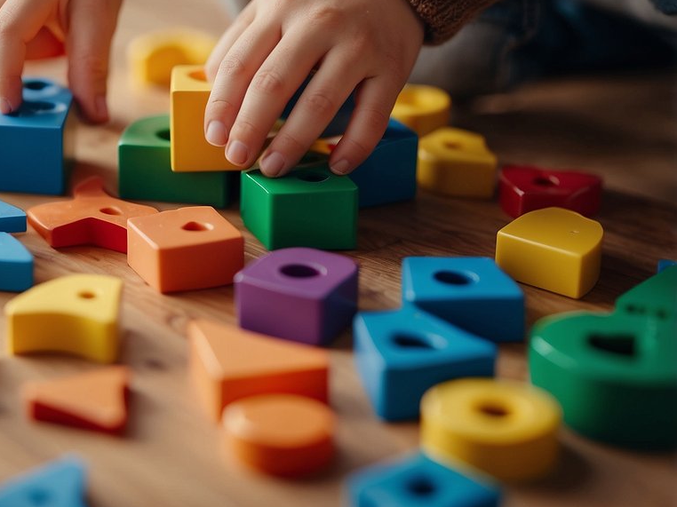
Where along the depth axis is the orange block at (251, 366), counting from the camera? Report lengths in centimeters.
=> 48.9 cm
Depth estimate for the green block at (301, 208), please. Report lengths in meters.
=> 0.576 m
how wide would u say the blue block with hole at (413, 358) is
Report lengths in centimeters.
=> 3.1 cm
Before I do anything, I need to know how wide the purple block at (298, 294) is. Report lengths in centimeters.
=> 3.7 cm
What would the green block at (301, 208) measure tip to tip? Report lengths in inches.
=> 1.6 in
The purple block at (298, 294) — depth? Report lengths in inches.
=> 20.4 in
